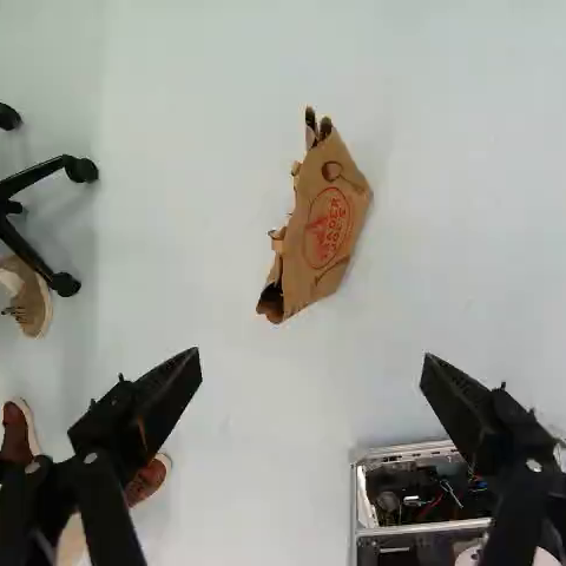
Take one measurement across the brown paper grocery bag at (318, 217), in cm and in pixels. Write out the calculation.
Physical size ~ 33.8 cm
Opposite edges: (289, 316), (342, 141)
Size in pixels = sqrt((342 - 289)**2 + (316 - 141)**2) = 183 px
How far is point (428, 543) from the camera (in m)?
0.466
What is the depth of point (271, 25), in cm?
78.4
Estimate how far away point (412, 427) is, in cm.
83.5
